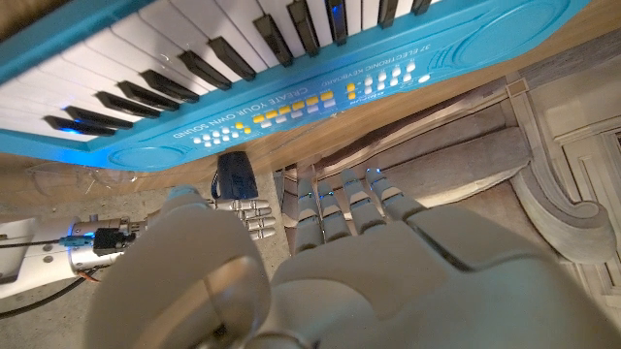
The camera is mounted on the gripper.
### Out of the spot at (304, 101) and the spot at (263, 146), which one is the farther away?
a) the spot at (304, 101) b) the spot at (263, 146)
b)

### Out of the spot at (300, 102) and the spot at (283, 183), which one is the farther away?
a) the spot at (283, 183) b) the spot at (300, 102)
a)

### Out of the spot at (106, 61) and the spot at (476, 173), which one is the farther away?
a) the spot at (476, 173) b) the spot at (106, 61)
a)

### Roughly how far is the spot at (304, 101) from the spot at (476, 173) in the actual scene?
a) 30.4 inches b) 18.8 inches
b)

